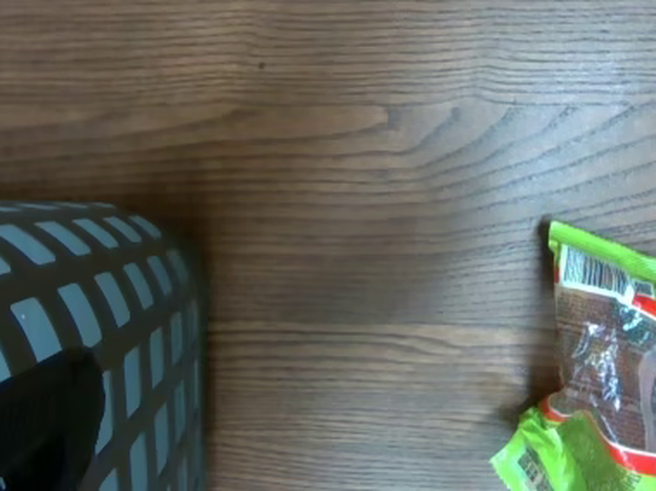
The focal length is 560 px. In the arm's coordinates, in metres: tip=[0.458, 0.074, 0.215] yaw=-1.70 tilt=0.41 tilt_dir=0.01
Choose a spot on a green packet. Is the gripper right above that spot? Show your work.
Green packet: pixel (648, 312)
Going straight down, the gripper lands at: (411, 223)
Offset right in the image ≈ 0.118 m
Offset up in the image ≈ -0.037 m
Image right, in the arm's axes = (cos(yaw), sin(yaw)) = (cos(-1.70), sin(-1.70)) = (-0.129, -0.992)
Image up, in the arm's axes = (-sin(yaw), cos(yaw)) = (0.992, -0.129)
Move = offset right × image right + offset up × image up = 0.118 × (-0.129, -0.992) + (-0.037) × (0.992, -0.129) = (-0.052, -0.112) m
Target = tip + move = (0.458, 0.074) + (-0.052, -0.112) = (0.406, -0.038) m
Length of the move = √((-0.052)² + (-0.112)²) = 0.123 m
Lined up (within 0.02 m)? 0.123 ≥ 0.02, so no
